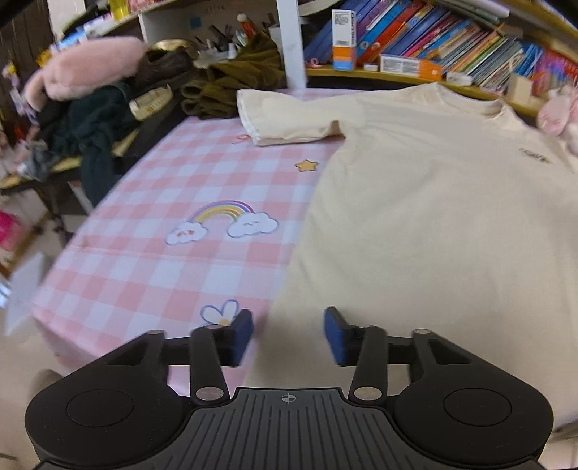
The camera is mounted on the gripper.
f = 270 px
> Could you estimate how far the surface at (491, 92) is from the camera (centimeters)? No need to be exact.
43 centimeters.
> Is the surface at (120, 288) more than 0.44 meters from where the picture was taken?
No.
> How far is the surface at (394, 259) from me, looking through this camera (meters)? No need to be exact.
0.19 meters.
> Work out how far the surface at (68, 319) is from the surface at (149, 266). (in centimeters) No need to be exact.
10 centimeters.
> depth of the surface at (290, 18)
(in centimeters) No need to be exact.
40 centimeters.
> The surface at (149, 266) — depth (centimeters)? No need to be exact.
21 centimeters.
